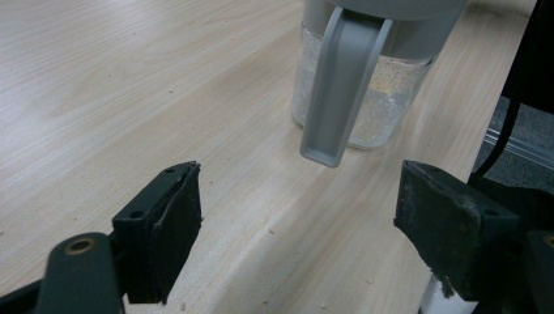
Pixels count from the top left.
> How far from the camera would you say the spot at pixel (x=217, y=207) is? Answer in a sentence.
From the viewpoint of this photo, the spot at pixel (x=217, y=207) is 0.156m away.
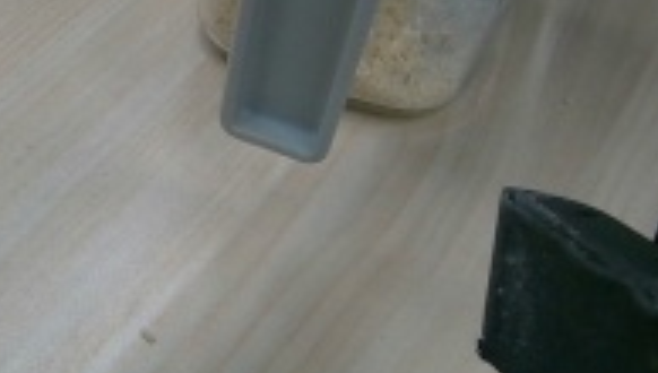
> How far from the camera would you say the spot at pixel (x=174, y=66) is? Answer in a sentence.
From the viewpoint of this photo, the spot at pixel (x=174, y=66) is 0.185m away.
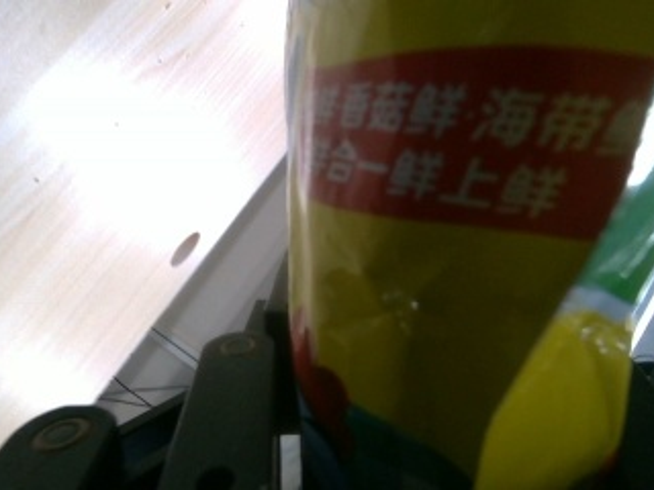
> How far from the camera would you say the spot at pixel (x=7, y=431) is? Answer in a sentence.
From the viewpoint of this photo, the spot at pixel (x=7, y=431) is 0.423m away.
